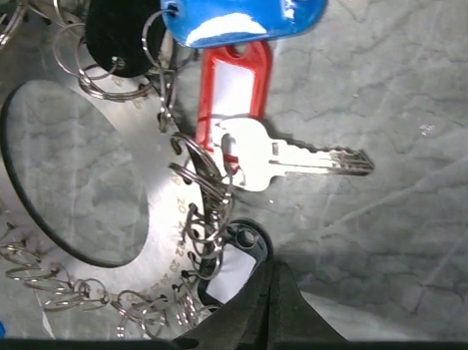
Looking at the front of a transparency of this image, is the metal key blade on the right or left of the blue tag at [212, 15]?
Right
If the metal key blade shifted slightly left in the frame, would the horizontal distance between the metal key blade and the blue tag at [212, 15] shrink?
Yes
